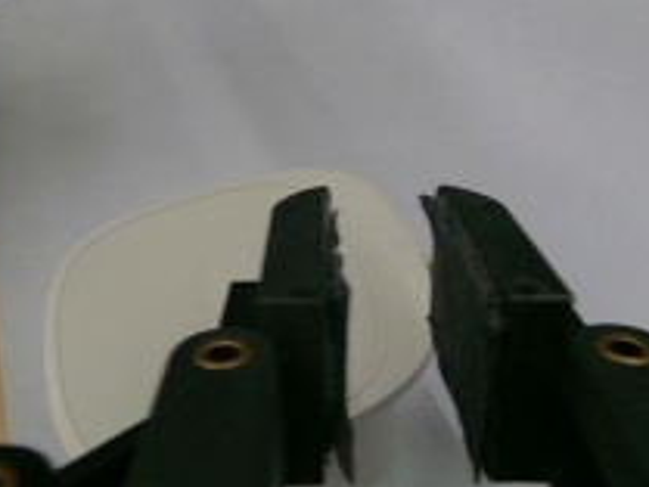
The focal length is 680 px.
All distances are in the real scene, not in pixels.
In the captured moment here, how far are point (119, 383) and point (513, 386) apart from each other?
0.11 meters

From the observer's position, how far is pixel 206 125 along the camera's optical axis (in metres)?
0.36

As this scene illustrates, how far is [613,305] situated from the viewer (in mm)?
271

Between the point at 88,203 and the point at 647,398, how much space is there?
304 mm

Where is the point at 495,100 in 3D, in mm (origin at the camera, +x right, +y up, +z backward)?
(89, 75, -349)

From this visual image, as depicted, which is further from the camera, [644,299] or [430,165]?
[430,165]

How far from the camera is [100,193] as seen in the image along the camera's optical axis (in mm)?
331

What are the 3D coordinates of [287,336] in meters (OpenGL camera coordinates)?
(-0.004, -0.010, -0.075)

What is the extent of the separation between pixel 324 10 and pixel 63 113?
16.6 cm

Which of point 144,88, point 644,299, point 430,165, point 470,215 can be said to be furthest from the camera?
point 144,88

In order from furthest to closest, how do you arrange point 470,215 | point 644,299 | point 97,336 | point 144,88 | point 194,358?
point 144,88
point 644,299
point 97,336
point 470,215
point 194,358

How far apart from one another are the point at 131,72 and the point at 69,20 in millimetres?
81

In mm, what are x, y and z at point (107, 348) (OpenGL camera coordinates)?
(-54, -26, -170)

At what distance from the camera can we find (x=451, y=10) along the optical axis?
39.9cm

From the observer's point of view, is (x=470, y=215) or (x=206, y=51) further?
(x=206, y=51)

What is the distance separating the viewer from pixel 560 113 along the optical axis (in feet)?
1.11

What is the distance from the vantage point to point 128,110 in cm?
36.7

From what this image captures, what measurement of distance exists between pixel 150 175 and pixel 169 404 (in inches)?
11.32

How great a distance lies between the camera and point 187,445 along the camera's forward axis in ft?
0.19

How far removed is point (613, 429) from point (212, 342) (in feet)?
0.13

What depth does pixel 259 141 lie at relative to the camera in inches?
13.57

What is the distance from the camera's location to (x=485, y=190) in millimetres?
313

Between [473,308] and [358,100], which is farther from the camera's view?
[358,100]
